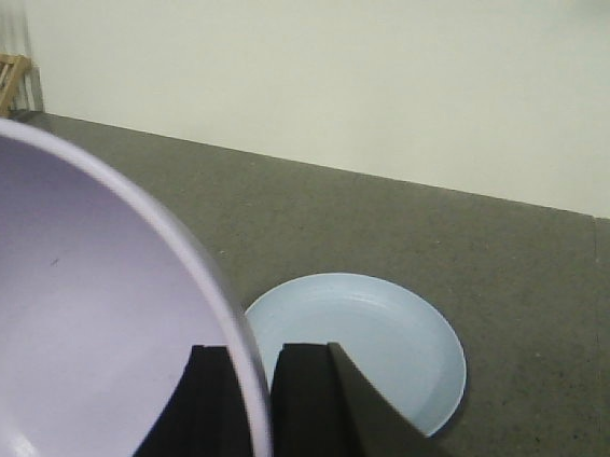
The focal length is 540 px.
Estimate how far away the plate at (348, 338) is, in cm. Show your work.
Actual size: about 22.0 cm
Opposite edges: (250, 306), (465, 377)
Size in pixels = sqrt((465 - 250)^2 + (377 - 306)^2) = 226 px
Distance = focal length * actual size / size in pixels = 540 * 22.0 / 226 = 52.6 cm
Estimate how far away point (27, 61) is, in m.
1.04
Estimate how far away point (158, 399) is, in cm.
15.4
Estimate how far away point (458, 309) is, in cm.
60.4
